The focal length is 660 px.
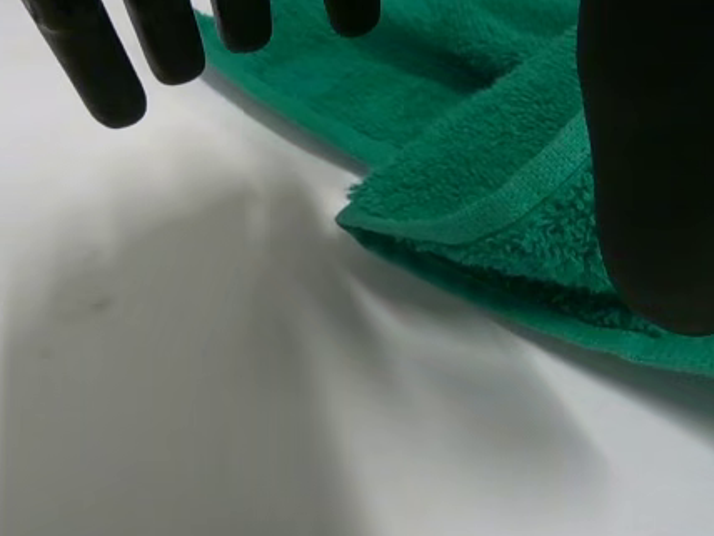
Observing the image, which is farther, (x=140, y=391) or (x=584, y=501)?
(x=140, y=391)

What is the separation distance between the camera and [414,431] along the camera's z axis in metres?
0.145

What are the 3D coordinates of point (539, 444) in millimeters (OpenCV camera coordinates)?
(39, 37, 141)

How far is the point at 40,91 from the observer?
0.941ft

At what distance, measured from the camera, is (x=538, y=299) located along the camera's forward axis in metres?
0.165

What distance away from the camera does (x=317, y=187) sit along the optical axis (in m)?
0.215

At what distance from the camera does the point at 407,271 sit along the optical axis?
18.2 centimetres

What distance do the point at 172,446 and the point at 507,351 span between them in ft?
0.264

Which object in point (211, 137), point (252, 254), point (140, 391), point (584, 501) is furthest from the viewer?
point (211, 137)

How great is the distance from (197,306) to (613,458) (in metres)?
0.108

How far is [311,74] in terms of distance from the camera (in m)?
0.263

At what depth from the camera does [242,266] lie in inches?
7.41

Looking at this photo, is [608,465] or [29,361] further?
[29,361]

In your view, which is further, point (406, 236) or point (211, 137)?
point (211, 137)

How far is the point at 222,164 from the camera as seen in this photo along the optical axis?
0.230 meters

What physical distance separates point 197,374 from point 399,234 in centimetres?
6.3

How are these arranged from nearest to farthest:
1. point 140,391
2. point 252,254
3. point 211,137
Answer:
point 140,391, point 252,254, point 211,137

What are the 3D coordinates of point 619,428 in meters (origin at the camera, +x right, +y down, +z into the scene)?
(0.057, 0.035, 0.144)

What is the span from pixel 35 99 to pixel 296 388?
20.5cm

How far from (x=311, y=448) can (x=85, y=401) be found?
0.056 m

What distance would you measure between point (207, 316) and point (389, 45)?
147 mm

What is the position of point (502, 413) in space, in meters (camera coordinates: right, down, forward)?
(0.032, 0.032, 0.148)

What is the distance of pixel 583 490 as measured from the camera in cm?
13.4
